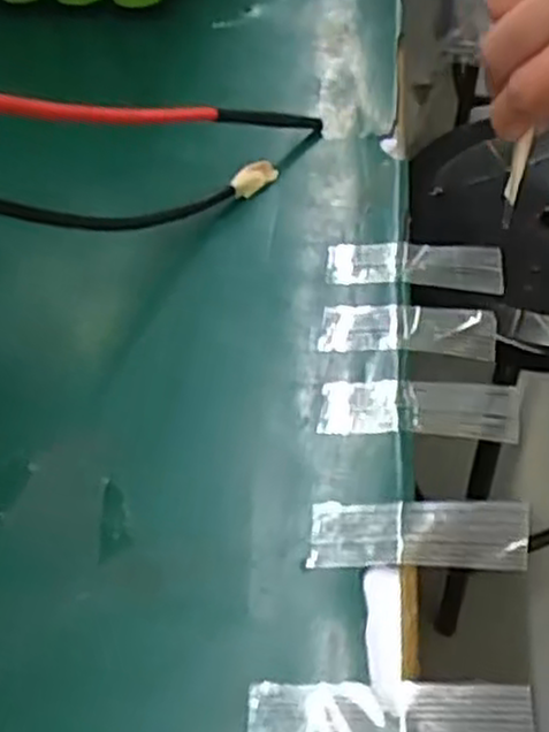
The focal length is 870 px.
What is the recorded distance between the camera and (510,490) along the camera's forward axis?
1087 millimetres

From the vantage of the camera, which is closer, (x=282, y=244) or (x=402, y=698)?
(x=402, y=698)

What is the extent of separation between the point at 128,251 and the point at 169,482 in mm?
106

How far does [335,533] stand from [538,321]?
1.618ft

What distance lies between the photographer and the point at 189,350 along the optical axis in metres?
0.330

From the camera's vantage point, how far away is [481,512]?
27.3 centimetres

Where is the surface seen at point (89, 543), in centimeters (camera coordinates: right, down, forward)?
(-5.7, 5.3, 28.6)

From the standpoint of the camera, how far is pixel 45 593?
27.6 cm

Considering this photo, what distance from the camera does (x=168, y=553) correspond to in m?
0.281

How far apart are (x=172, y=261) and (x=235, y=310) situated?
3.6 centimetres

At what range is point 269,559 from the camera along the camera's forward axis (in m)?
0.275

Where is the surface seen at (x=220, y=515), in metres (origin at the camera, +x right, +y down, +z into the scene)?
(-0.017, 0.046, 0.287)

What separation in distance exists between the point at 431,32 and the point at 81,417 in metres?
1.016

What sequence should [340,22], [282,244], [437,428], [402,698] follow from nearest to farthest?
1. [402,698]
2. [437,428]
3. [282,244]
4. [340,22]

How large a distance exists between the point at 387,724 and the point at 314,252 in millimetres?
177

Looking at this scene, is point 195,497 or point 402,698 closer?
point 402,698

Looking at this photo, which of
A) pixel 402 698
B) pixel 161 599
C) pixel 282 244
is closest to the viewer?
pixel 402 698

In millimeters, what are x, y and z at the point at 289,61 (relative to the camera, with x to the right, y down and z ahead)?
(7, -158, 437)

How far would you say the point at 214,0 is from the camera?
1.542ft

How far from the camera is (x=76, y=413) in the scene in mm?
316

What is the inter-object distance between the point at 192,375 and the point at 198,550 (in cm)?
6.8

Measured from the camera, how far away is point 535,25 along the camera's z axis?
30.4 centimetres

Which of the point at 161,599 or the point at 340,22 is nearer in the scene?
the point at 161,599
